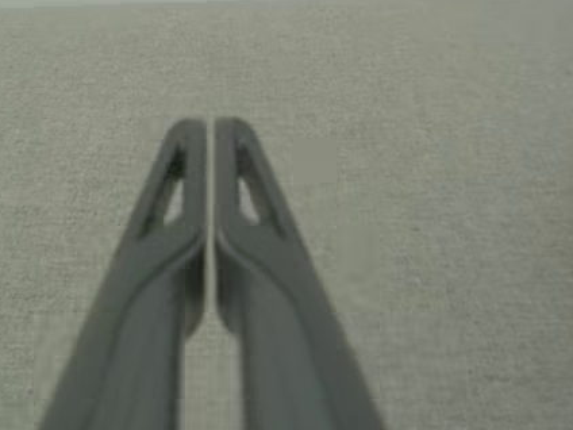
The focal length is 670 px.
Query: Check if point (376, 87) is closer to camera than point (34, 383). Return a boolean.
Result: false
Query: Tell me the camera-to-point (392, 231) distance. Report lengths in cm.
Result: 30.3
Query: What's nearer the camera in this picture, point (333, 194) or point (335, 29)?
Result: point (333, 194)
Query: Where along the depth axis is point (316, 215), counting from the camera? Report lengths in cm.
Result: 30.6
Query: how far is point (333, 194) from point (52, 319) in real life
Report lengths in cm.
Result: 13.7
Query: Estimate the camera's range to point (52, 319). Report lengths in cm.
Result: 26.4
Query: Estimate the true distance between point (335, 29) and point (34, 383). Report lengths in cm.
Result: 30.1
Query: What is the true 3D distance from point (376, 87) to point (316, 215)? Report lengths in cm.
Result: 11.3
